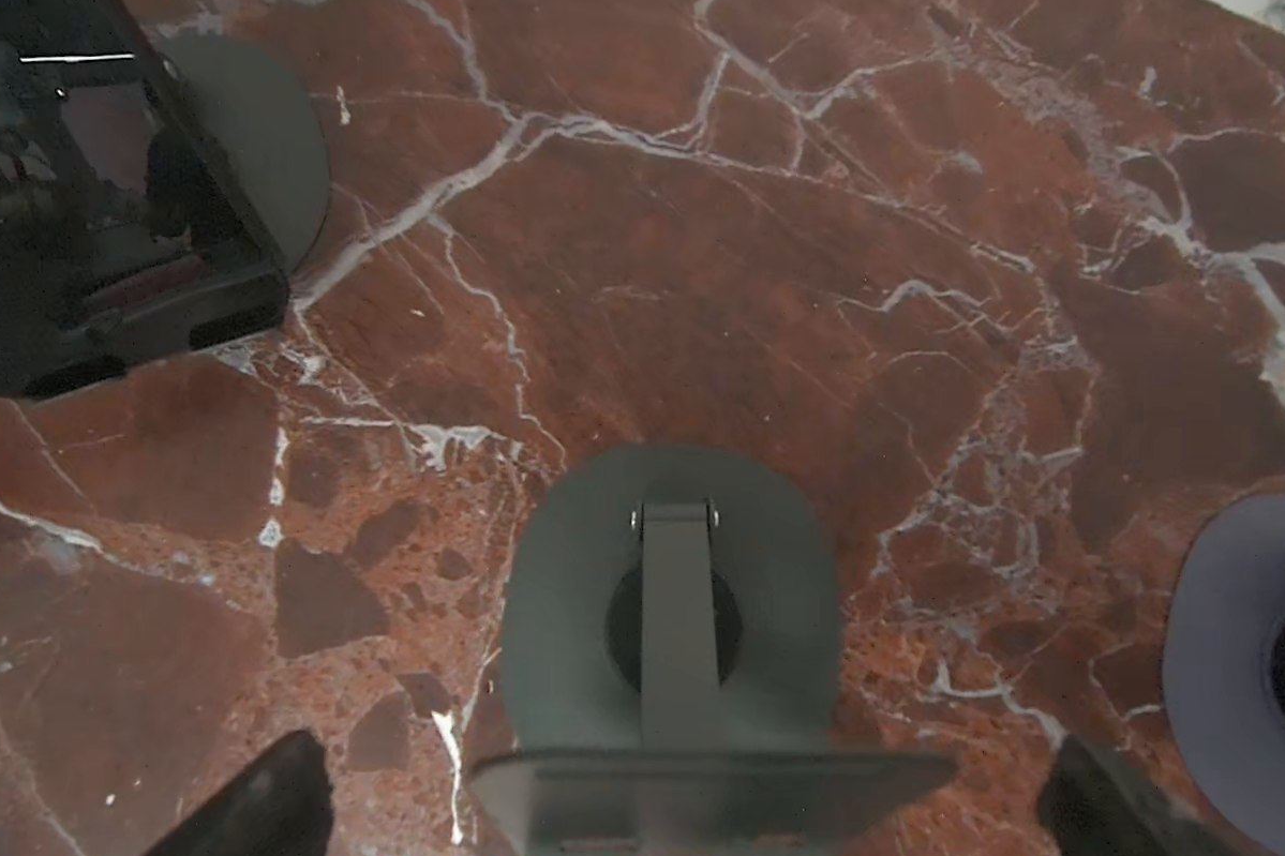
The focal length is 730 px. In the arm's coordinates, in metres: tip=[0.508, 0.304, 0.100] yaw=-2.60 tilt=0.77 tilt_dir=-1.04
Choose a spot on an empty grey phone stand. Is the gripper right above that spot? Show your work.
Empty grey phone stand: at (670, 585)
Where the gripper would land: (667, 687)
Error right in the picture: about 0.000 m
Error up in the picture: about 0.022 m
Picture right, in the arm's axes = (cos(yaw), sin(yaw)) = (cos(-2.60), sin(-2.60)) = (-0.857, -0.516)
Picture up, in the arm's axes = (-sin(yaw), cos(yaw)) = (0.516, -0.857)
Move = error right * picture right + error up * picture up = 0.000 * (-0.857, -0.516) + 0.022 * (0.516, -0.857) = (0.011, -0.019) m
Target = tip + move = (0.508, 0.304) + (0.011, -0.019) = (0.519, 0.285) m
Distance to move = sqrt(0.011^2 + (-0.019)^2) = 0.022 m
Lined up (within 0.02 m)? 0.022 >= 0.02, so no
